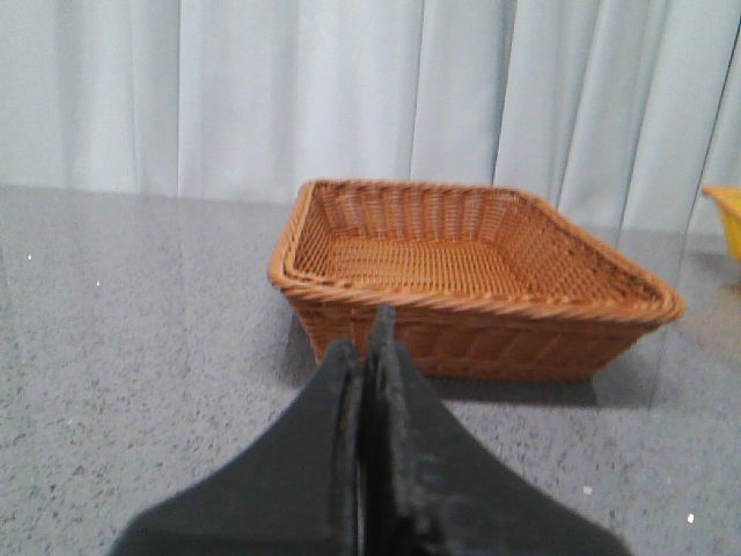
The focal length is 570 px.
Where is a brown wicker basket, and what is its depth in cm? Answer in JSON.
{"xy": [511, 275], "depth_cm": 52.2}
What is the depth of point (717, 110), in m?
0.762
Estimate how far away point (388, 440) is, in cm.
8.4
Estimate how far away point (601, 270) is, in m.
0.410
